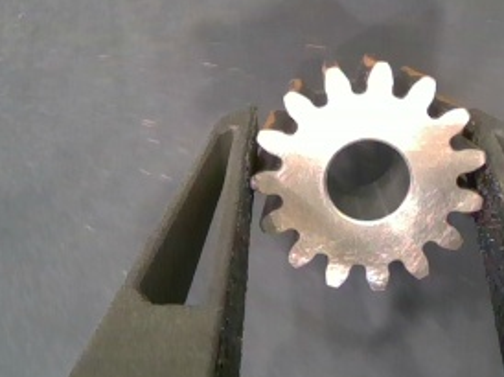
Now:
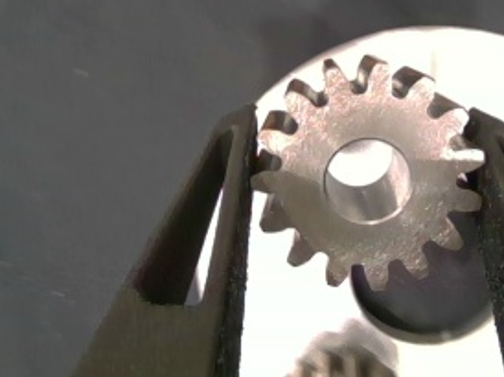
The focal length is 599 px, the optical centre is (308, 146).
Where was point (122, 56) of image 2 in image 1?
out of view
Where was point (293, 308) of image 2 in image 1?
out of view
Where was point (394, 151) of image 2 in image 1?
moved
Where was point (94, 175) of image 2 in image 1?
out of view
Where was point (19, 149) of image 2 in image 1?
out of view
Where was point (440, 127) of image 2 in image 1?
moved
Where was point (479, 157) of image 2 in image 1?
on the gripper
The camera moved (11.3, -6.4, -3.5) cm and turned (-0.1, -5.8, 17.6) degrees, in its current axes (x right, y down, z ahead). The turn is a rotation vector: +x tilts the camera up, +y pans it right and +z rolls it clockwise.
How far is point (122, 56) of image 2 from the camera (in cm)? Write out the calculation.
Same point in image 1: out of view, so can't triangulate
Depth ≈ 17.5 cm
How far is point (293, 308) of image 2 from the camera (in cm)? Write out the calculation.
Same point in image 1: out of view, so can't triangulate
Depth ≈ 18.1 cm
